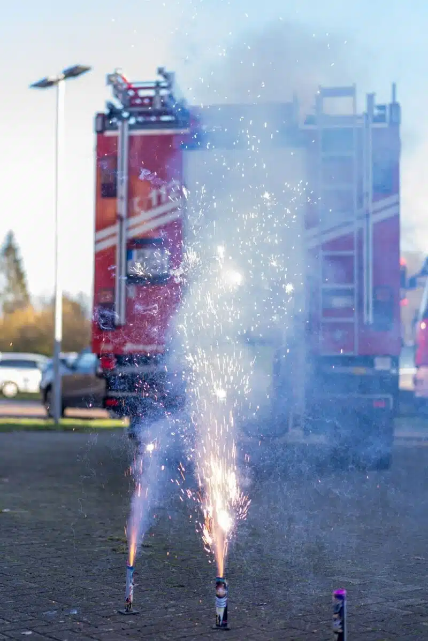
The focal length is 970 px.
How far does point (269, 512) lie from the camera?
28.5ft

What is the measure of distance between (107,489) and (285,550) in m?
3.89

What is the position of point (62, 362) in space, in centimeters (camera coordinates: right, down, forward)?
(-393, 108, 2531)

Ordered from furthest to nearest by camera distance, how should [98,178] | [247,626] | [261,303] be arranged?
[98,178] → [261,303] → [247,626]

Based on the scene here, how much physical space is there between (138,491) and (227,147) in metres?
3.62

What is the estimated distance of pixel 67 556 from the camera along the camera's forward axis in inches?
274

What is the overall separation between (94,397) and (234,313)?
48.4 ft

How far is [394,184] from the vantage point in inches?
433

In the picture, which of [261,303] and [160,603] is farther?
[261,303]

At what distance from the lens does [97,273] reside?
11.5 meters

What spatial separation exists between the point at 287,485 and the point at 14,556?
4108 millimetres

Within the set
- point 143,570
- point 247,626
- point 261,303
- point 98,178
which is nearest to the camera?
point 247,626

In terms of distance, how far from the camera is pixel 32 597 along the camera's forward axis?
568 cm

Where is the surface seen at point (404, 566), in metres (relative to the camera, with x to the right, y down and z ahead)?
(1.30, 1.68, 6.63)

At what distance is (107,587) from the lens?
595cm

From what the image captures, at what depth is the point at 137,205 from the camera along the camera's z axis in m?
11.1

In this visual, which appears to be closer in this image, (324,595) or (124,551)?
(324,595)

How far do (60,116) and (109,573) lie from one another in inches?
625

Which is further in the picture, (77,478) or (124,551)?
(77,478)

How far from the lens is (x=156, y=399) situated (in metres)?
9.75

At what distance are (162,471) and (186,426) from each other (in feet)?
4.60

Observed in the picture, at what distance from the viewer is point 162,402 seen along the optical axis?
9477mm

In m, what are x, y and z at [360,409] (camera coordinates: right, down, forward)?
(1.69, 1.02, 11.17)
